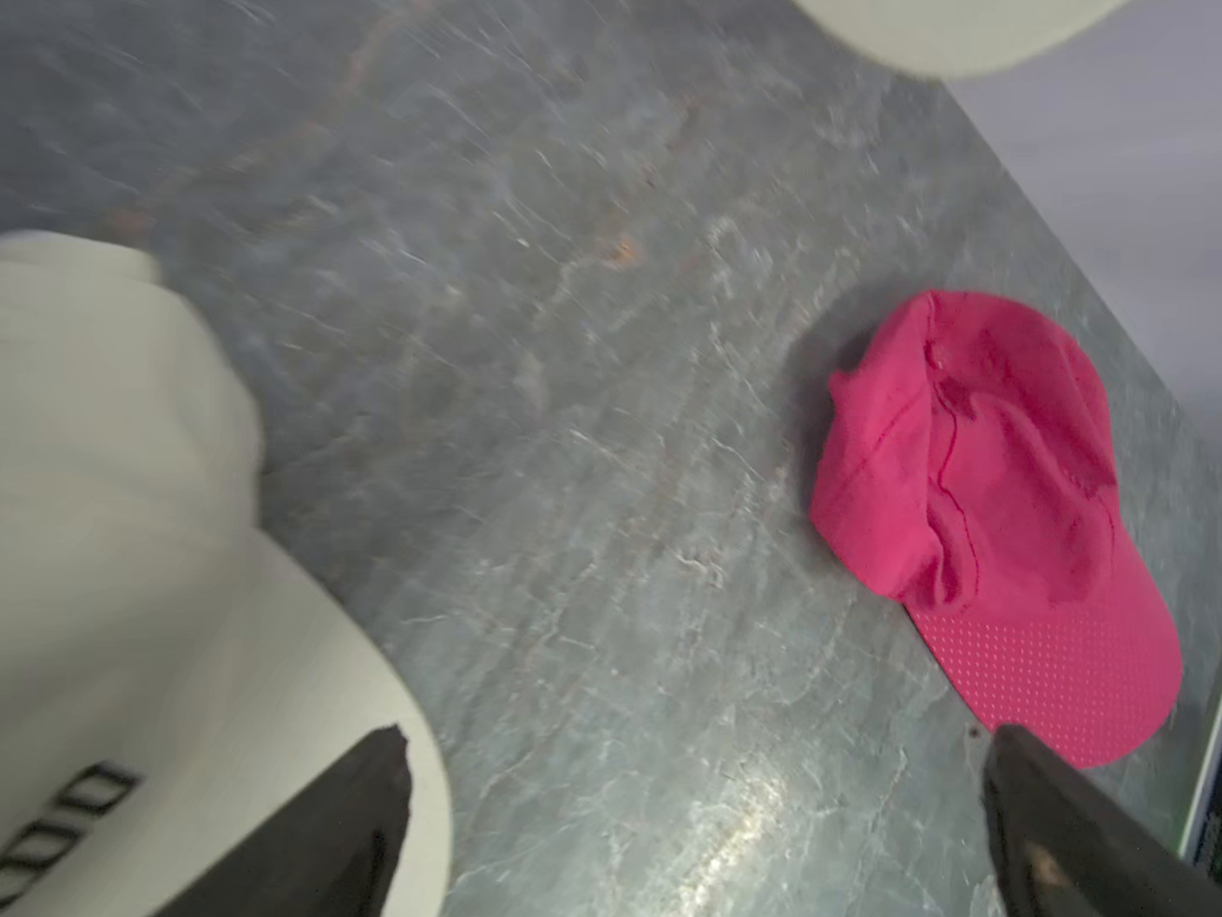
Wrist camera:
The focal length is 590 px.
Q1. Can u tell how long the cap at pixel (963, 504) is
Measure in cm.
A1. 24.0 centimeters

